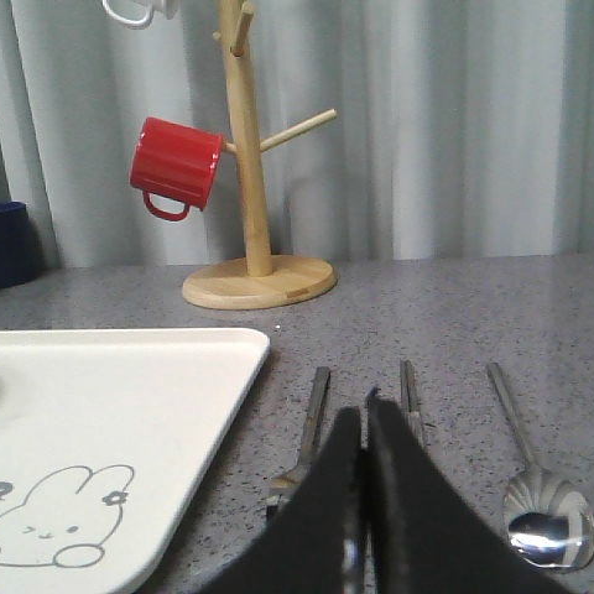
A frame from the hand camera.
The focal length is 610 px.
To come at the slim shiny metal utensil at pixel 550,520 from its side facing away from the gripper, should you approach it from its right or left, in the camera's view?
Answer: right
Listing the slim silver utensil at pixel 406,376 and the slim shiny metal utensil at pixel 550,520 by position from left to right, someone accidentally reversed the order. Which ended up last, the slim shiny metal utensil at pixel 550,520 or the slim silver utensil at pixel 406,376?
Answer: the slim silver utensil
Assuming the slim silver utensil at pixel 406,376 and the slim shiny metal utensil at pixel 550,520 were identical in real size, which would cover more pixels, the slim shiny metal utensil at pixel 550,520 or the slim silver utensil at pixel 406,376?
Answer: the slim shiny metal utensil
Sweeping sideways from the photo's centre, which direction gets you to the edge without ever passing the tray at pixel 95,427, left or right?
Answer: right
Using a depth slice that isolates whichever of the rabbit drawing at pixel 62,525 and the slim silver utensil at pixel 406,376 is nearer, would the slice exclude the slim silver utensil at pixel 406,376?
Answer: yes
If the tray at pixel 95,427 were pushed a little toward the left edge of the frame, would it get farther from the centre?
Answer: yes
